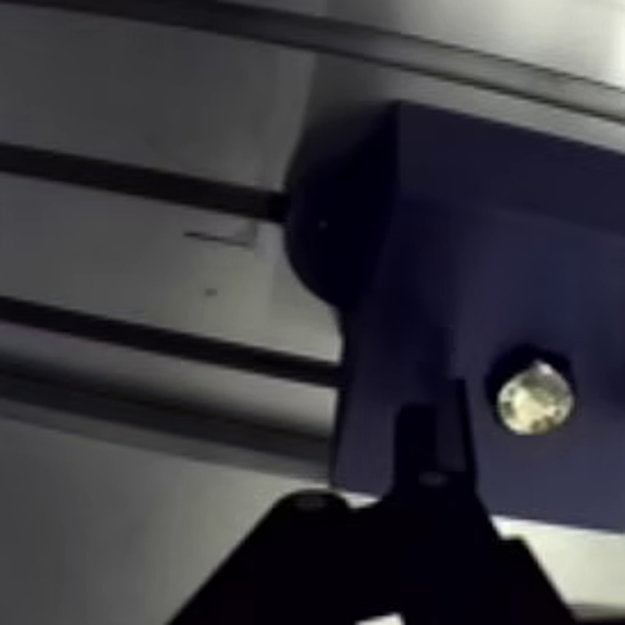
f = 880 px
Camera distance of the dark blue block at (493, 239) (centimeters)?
16.9

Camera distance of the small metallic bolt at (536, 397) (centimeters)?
18.1

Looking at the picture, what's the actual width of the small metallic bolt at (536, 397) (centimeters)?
1.6

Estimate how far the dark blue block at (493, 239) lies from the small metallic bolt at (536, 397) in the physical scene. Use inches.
1.4

